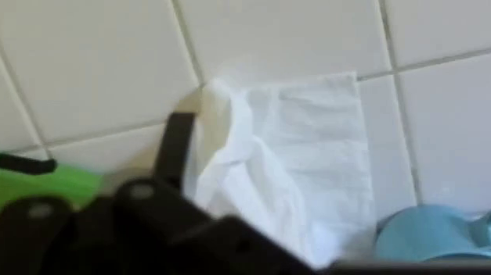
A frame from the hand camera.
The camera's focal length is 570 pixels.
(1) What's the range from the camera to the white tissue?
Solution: about 35.5 cm
